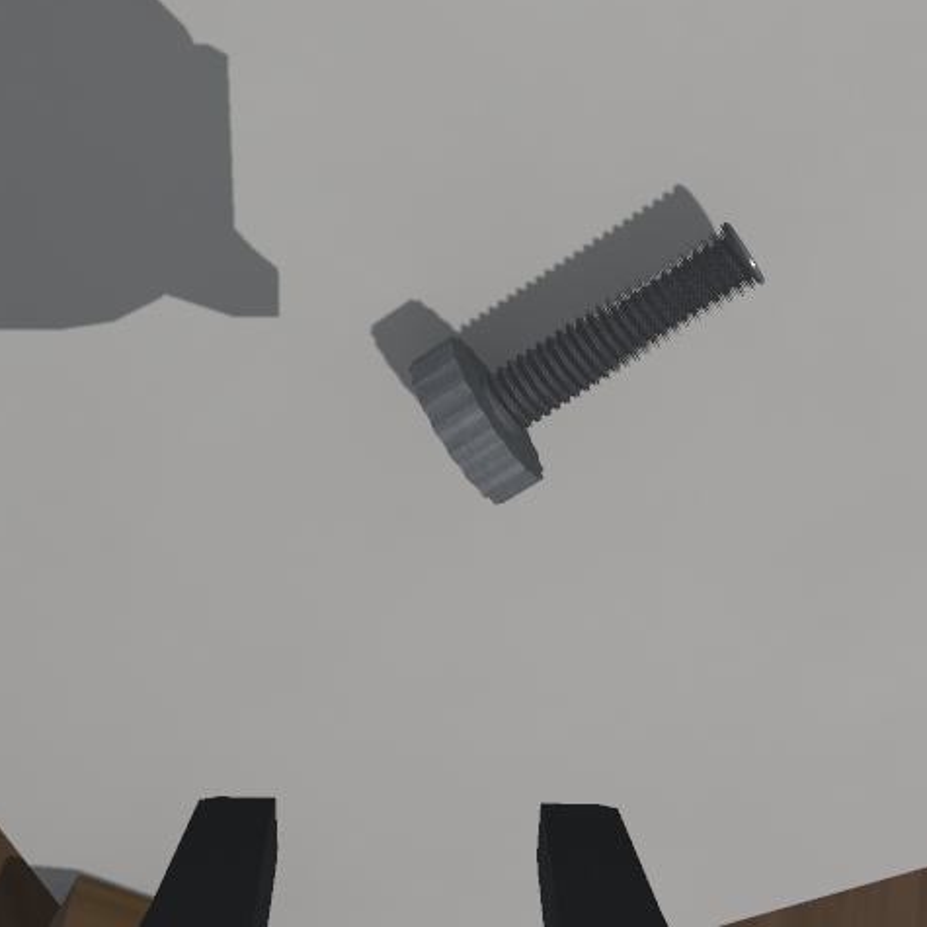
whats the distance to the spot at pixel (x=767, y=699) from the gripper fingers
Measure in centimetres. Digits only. 12.7
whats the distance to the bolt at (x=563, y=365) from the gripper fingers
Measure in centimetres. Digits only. 7.8
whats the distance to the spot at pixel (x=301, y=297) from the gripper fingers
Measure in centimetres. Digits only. 9.2
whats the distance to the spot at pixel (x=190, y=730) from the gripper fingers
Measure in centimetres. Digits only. 11.8
